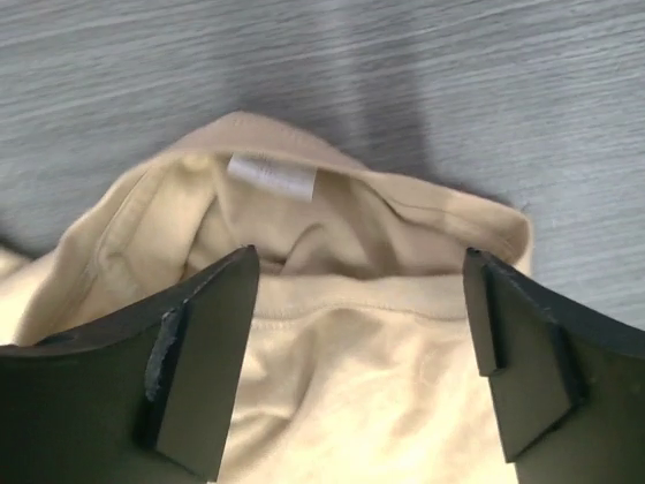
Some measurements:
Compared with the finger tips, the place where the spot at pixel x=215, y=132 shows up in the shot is higher.
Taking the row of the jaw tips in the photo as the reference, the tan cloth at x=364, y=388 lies below it.
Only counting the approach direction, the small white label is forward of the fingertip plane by 44 mm.
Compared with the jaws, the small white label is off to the left.
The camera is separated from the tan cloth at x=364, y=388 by 199 mm.
